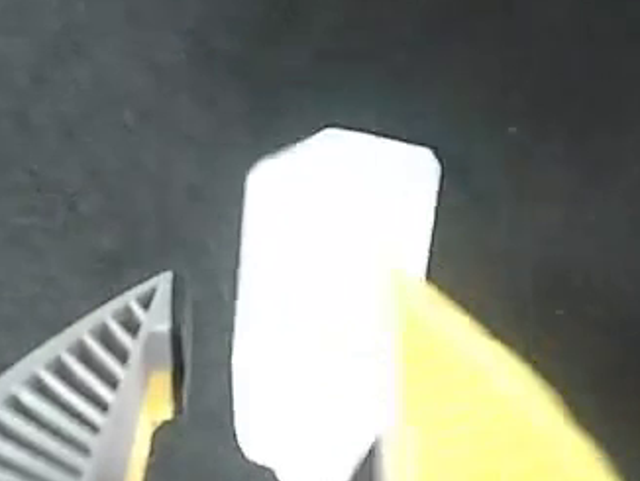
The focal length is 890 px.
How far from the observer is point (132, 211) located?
15.0 cm

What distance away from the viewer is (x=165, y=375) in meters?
0.11

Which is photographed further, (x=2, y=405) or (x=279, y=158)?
(x=279, y=158)

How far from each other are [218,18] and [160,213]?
3.4 centimetres

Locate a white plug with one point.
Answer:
(332, 281)

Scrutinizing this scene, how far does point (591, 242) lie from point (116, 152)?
8.1 centimetres

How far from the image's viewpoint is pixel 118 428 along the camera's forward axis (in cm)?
9.9

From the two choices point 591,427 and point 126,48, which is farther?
point 591,427

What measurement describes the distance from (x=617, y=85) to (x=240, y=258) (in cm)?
6.7

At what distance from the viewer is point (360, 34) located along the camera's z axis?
14.2 cm

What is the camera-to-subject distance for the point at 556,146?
14.9 centimetres

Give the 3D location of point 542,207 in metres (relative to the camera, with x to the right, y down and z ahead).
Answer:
(0.037, -0.006, 0.152)

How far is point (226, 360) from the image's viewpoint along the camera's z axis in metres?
0.16

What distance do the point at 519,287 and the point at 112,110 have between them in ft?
0.24

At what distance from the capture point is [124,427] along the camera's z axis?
10.2 cm

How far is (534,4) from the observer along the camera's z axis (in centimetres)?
14.2

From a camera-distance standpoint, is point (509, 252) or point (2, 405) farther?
point (509, 252)

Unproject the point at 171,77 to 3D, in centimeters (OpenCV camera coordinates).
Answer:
(-2.4, -2.7, 14.3)
